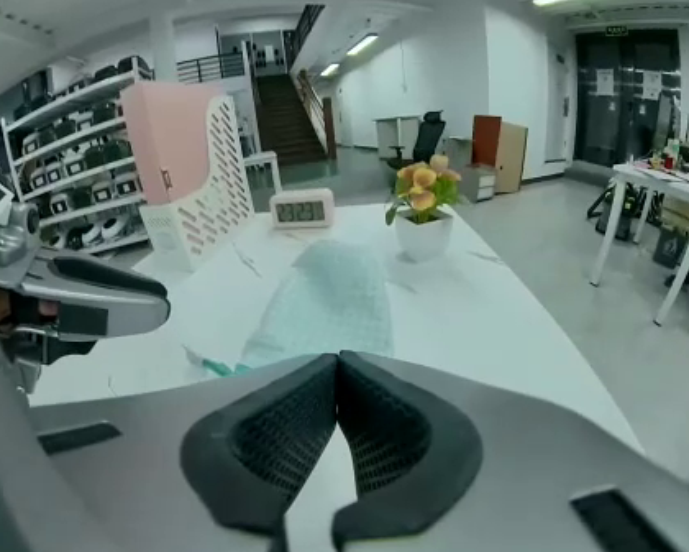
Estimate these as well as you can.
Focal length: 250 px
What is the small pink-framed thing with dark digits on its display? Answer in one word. Clock
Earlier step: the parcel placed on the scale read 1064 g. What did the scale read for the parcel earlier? 1064 g
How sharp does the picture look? It looks rather soft, with fine details smeared.
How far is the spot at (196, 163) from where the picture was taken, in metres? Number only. 0.38
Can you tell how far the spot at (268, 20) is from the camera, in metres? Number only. 2.84
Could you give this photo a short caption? A robot gripper faces a white table holding a pale cloth-like item, a digital clock and a potted flower.
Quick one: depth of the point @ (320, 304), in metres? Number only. 0.26
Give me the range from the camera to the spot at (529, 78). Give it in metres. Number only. 2.18
